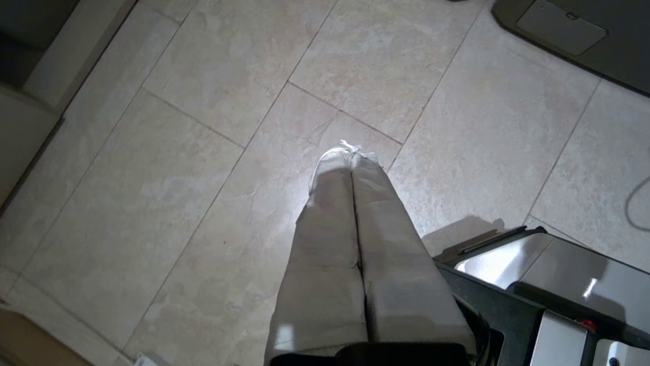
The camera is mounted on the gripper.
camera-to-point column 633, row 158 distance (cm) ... 88
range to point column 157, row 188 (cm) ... 94
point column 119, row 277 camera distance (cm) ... 91
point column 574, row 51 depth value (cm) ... 87
